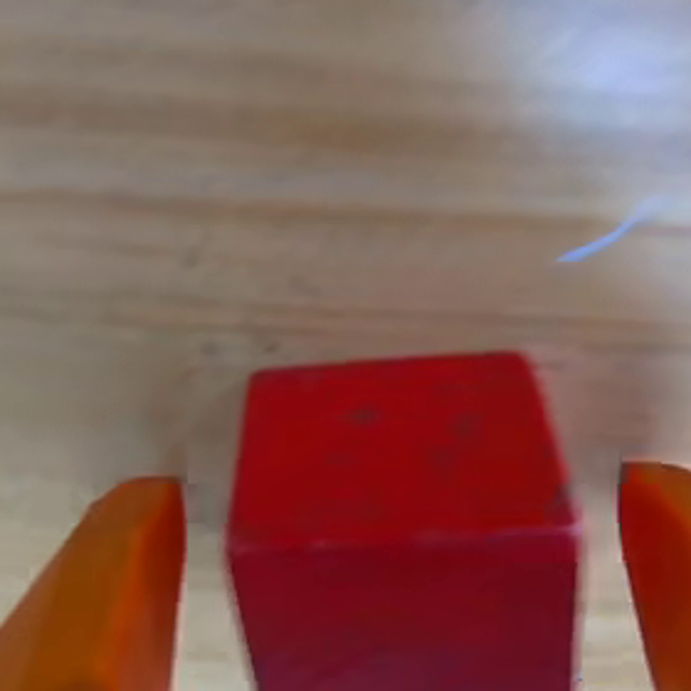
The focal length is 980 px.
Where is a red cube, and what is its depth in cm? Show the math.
Position in the image: (396, 470)
Opposite edges: (231, 568), (578, 543)
Span in the image = √((578 - 231)² + (568 - 543)²) = 348 px
Actual span ≈ 3.9 cm
Distance = focal length × actual span / span in the image = 980 × 3.9 / 348 = 11.0 cm
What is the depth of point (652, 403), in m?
0.143
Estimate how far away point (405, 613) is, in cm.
11.2
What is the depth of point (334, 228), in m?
0.127
